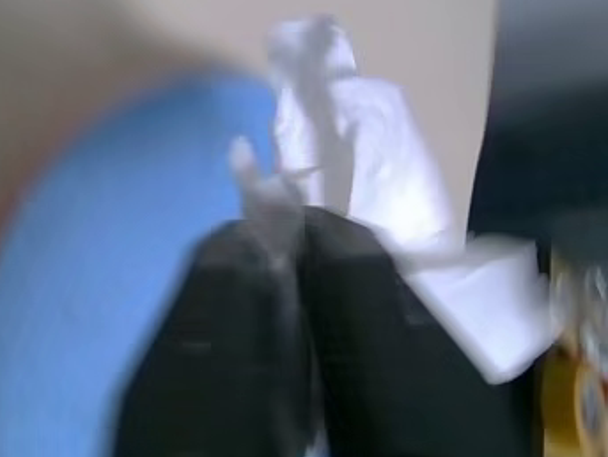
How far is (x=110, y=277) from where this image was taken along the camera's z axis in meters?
0.19

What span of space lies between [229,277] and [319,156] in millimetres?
48

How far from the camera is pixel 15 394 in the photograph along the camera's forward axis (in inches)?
6.42

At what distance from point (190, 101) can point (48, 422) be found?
0.10m

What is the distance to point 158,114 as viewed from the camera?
0.691 feet

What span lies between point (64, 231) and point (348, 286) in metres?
0.12

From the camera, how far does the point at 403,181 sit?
5.14 inches

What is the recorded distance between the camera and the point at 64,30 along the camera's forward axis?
20.0 cm

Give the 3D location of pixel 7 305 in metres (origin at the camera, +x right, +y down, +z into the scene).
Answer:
(-0.071, 0.019, 0.163)

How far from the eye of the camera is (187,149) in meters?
0.22

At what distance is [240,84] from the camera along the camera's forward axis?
0.23 meters

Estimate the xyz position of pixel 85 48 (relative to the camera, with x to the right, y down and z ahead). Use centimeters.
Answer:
(-6.7, -5.5, 20.6)

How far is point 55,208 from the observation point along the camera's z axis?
177 millimetres

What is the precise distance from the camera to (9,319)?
0.535ft

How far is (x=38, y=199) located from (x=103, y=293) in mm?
33

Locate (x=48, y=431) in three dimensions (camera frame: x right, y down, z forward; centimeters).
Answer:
(-6.3, 5.0, 17.1)

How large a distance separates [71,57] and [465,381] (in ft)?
0.56
